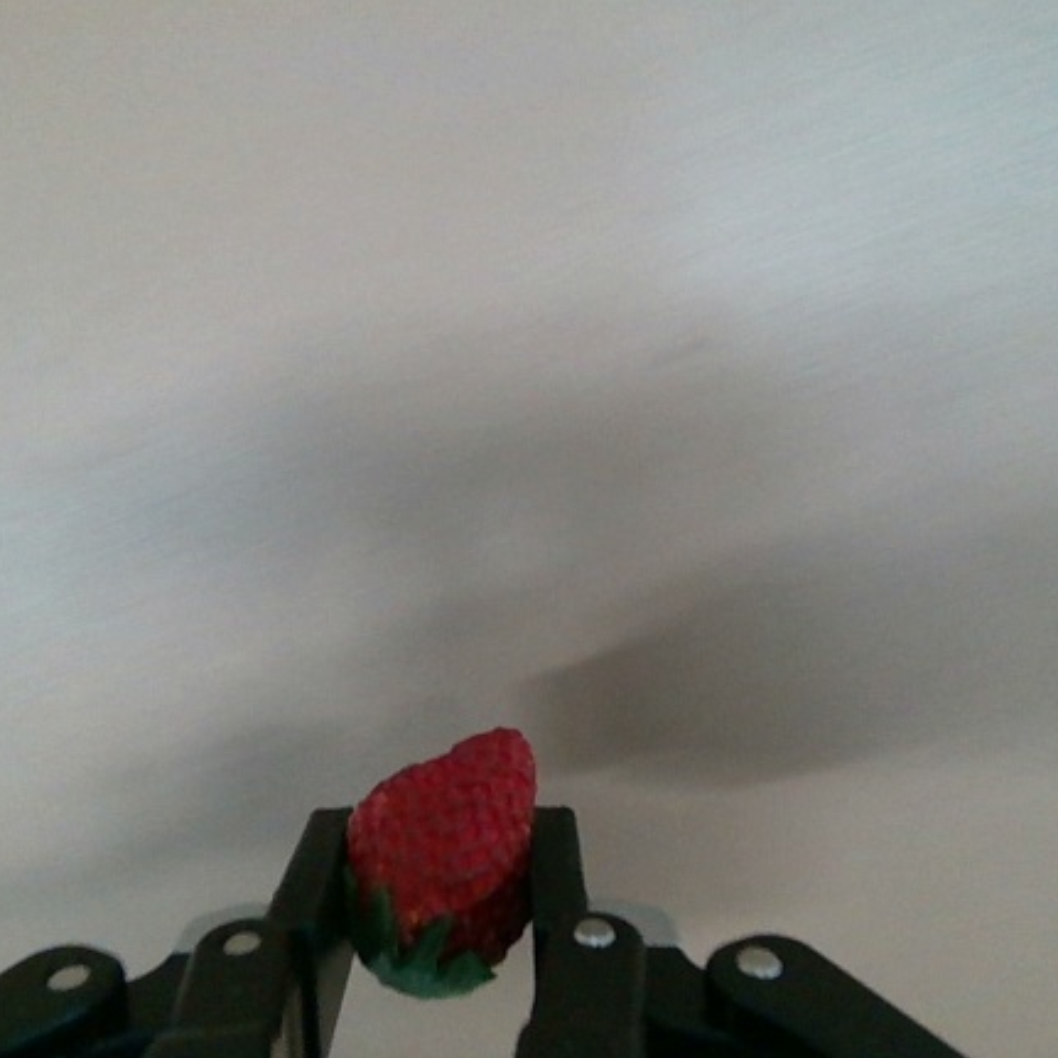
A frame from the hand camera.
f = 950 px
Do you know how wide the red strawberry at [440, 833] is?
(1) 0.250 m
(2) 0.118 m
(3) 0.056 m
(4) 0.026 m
4
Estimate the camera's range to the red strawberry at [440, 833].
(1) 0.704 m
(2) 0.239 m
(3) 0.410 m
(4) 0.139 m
4
